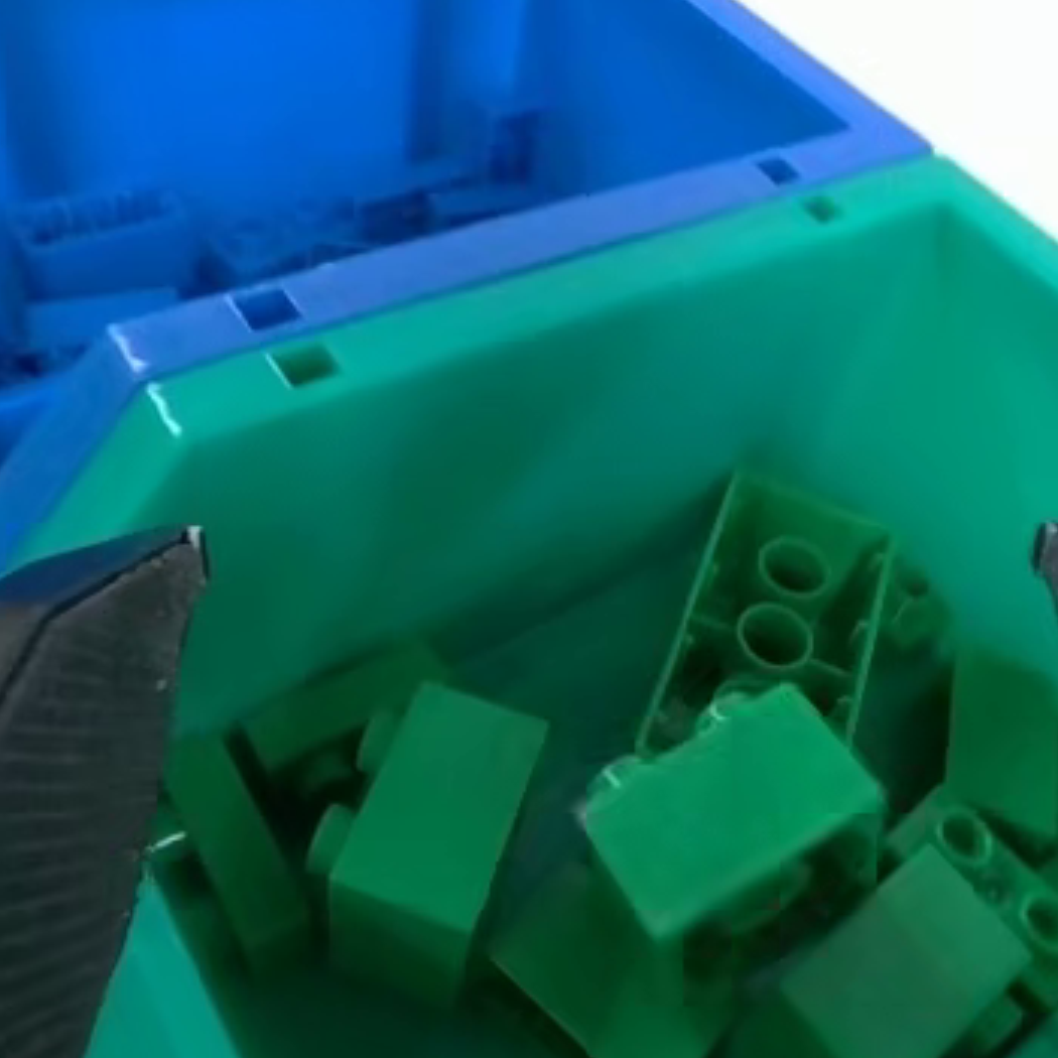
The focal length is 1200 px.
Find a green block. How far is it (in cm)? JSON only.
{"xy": [784, 609], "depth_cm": 19.7}
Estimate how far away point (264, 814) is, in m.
0.174
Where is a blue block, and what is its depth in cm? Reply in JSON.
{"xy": [409, 28], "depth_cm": 26.3}
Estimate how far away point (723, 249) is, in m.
0.177
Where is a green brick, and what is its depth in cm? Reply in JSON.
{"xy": [255, 881], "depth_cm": 16.5}
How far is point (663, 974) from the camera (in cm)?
16.1
